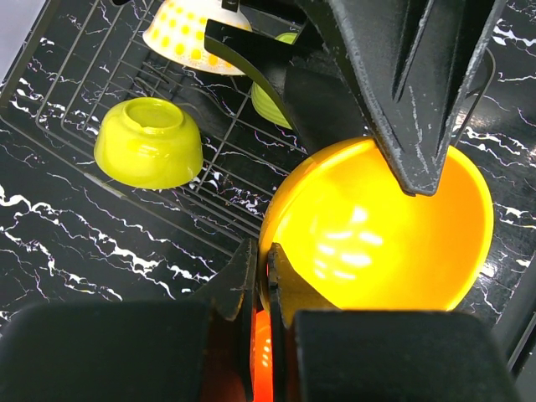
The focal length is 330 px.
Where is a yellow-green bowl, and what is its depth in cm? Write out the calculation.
Pixel: (147, 146)
Opposite edges: (96, 143), (200, 143)
Apparent size = 200 - 96 = 104 px
Actual size ≈ 10.0 cm
Depth = focal length × actual size / apparent size = 330 × 10.0 / 104 = 31.7 cm
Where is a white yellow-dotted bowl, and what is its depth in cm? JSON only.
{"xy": [176, 33], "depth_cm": 29.8}
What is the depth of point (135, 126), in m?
0.303
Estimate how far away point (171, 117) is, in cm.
32.5
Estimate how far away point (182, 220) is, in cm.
40.8
